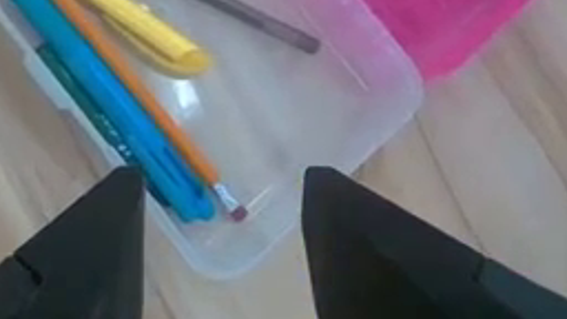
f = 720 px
the point at (320, 180) range from camera:
10.5 centimetres
est. distance the point at (470, 25) to the supply box at (266, 122):
12.6 centimetres
estimated depth of the supply box at (266, 122):
33.7 centimetres
